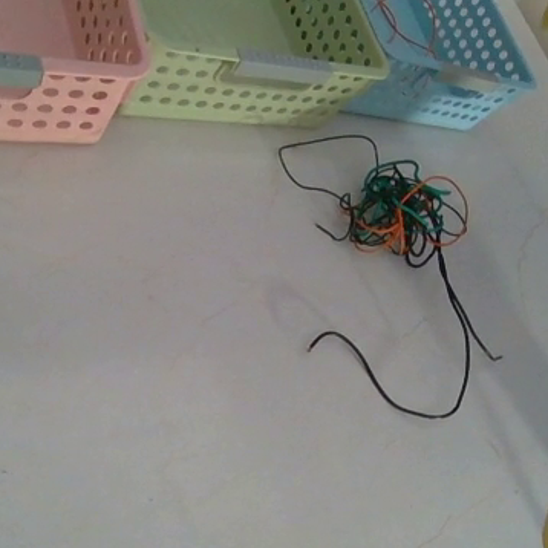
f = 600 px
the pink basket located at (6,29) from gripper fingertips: 41 cm
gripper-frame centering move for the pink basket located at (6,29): 16 cm left, 6 cm up
